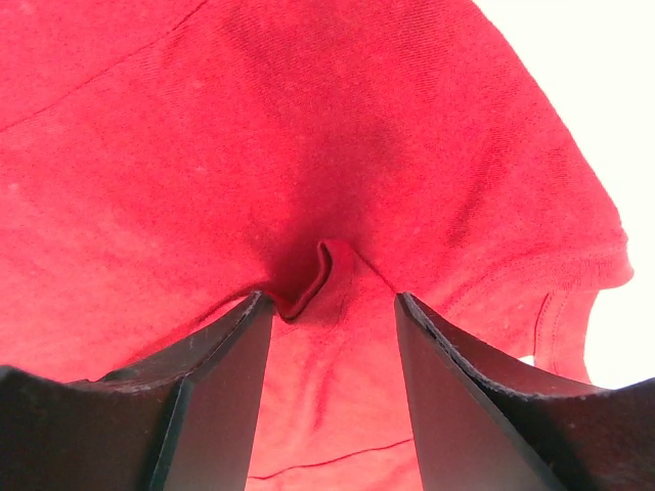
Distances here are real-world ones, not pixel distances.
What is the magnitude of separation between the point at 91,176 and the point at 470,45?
124mm

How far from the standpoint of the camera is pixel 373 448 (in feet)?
0.848

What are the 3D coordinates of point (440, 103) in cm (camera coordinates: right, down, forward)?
(3.3, -4.7, 12.6)

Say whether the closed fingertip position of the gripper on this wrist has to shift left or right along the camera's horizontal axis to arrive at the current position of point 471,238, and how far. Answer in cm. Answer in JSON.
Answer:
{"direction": "right", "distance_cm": 5.5}

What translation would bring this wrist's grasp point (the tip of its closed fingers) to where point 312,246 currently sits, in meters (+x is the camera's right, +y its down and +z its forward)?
(-0.008, -0.020, 0.007)

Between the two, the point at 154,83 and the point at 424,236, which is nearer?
the point at 154,83

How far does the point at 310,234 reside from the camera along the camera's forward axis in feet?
0.501

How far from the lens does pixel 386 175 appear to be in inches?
5.52

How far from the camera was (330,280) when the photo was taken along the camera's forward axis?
0.526 feet

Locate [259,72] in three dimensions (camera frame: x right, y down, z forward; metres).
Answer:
(-0.022, -0.052, 0.115)

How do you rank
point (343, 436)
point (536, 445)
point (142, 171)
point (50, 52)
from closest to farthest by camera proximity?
point (536, 445) → point (50, 52) → point (142, 171) → point (343, 436)

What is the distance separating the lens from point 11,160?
0.407ft

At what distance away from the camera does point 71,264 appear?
0.494 ft

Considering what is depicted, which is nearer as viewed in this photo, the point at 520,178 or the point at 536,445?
the point at 536,445

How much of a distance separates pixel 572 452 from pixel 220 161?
4.71 inches

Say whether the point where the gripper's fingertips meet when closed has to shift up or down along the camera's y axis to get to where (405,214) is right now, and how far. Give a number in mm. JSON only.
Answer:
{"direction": "up", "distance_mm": 32}

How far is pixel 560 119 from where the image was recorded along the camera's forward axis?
0.430 ft

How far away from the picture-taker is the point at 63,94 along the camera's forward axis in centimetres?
11.4

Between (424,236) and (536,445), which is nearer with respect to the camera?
(536,445)

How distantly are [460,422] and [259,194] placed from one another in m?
0.098

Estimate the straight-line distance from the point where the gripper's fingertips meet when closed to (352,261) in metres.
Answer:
0.020

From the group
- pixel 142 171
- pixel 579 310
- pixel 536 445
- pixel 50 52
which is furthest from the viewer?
pixel 579 310

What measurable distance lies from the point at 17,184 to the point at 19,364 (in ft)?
0.324

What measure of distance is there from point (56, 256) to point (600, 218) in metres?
0.203

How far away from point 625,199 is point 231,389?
16.0cm

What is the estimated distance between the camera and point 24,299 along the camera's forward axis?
0.519ft

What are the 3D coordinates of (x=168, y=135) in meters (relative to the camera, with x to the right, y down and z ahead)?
(-0.052, -0.036, 0.124)
